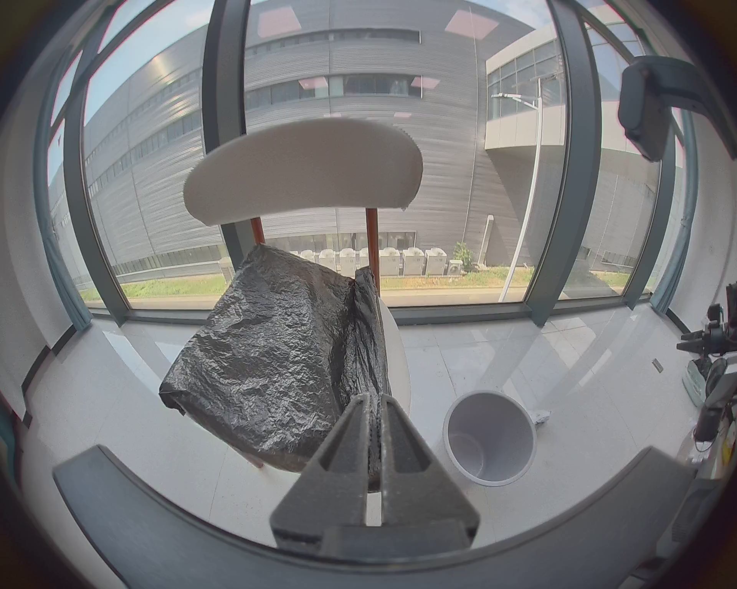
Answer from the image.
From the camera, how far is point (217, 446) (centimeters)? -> Its depth is about 47.2 cm.
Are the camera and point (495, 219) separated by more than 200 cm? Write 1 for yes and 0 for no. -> 0
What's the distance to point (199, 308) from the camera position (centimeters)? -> Approximately 102.0 cm.
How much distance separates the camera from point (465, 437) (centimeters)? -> 51.7 cm from the camera.
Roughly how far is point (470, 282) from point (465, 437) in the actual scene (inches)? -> That's roughly 28.3 in.
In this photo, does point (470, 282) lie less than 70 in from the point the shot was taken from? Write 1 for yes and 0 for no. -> 1
